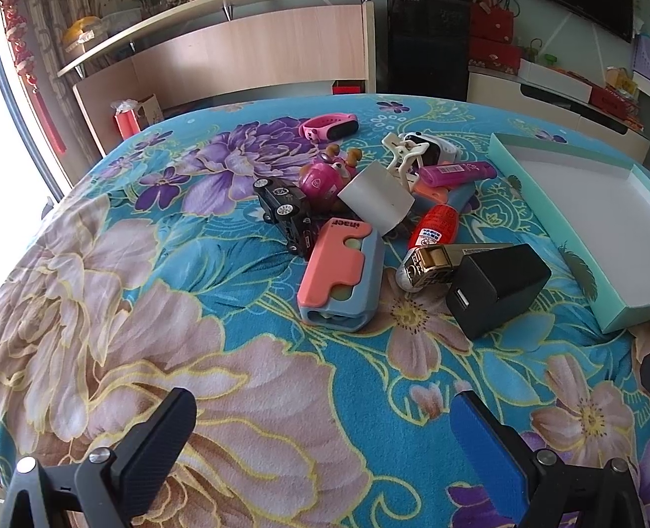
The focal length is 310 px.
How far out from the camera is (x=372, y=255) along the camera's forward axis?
0.173 m

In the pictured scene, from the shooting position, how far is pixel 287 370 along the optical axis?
144 millimetres

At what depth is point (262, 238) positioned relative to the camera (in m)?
0.218

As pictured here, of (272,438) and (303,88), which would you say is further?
(303,88)

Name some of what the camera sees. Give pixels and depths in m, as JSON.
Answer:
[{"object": "magenta tube", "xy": [457, 172], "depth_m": 0.219}, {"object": "black charger", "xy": [497, 292], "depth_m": 0.124}, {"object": "black toy car", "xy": [288, 215], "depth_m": 0.179}, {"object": "pink toy", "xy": [321, 180], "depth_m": 0.207}, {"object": "pink-and-blue case", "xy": [340, 274], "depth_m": 0.163}, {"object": "red tube", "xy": [435, 224], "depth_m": 0.192}]

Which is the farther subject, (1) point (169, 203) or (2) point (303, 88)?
(2) point (303, 88)

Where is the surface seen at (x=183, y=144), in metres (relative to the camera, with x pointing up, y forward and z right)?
(0.170, 0.368, -0.192)

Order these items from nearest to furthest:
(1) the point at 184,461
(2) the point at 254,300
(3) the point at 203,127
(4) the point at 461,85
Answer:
1. (1) the point at 184,461
2. (2) the point at 254,300
3. (3) the point at 203,127
4. (4) the point at 461,85

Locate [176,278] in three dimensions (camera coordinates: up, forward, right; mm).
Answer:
(-8, 195, -103)

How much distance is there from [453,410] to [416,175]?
21.2 cm

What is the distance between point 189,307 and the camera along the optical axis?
178 mm

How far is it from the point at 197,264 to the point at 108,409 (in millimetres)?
116

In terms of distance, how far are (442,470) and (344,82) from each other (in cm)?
157.4

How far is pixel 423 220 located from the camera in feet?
0.664

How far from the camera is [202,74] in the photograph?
1253 millimetres

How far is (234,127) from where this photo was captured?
0.384m

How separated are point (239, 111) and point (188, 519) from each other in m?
0.499

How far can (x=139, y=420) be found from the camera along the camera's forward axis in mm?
129
